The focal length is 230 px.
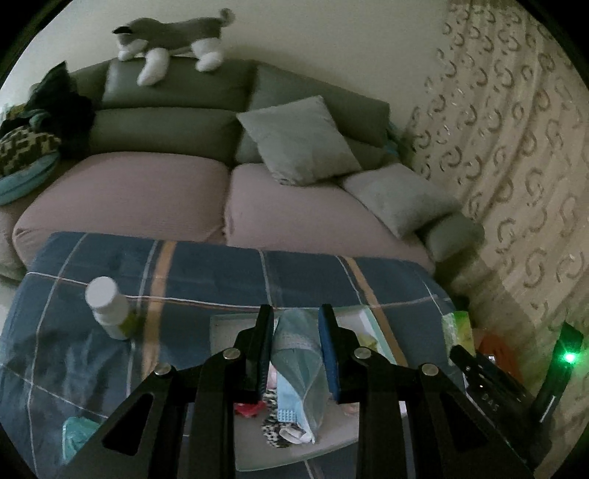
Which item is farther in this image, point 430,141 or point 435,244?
point 430,141

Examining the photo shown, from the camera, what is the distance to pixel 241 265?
16.92 inches

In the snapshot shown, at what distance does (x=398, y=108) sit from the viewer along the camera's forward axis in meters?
1.178

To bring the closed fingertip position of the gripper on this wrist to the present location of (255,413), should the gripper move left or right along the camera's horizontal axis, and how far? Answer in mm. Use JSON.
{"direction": "left", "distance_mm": 50}

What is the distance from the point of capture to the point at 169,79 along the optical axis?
0.633 metres

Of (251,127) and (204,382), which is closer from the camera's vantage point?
(204,382)

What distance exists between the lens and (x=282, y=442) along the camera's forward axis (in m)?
0.198

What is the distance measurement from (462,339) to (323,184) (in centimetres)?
75.2

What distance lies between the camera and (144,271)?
343 millimetres

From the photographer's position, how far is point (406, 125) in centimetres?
128.1

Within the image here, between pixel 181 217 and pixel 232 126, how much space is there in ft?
1.784

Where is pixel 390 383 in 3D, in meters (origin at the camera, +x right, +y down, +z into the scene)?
(0.032, 0.042, 0.060)

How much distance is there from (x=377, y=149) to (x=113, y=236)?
3.921ft

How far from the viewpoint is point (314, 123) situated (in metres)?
0.774

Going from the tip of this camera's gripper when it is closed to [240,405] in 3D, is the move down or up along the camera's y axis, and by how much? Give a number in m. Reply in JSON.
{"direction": "down", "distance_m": 0.148}

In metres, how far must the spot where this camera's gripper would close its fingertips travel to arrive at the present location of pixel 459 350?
0.188

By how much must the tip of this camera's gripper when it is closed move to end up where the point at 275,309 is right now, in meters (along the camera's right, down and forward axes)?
(-0.031, 0.061, 0.246)

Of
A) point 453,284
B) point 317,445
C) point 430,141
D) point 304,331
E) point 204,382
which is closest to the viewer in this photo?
point 204,382

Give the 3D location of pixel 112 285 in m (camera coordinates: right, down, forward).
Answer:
(-0.227, 0.039, 0.215)

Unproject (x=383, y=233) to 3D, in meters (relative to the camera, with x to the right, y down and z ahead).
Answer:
(0.296, -0.067, 0.700)

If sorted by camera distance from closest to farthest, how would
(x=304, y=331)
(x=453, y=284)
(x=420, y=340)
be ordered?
1. (x=304, y=331)
2. (x=420, y=340)
3. (x=453, y=284)

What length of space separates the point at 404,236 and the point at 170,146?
94.1cm

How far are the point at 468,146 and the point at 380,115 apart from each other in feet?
1.736

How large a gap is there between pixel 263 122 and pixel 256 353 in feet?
2.826

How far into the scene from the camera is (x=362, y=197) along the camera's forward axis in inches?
31.37

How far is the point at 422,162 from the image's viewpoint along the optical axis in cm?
121.0

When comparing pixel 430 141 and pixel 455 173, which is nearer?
pixel 455 173
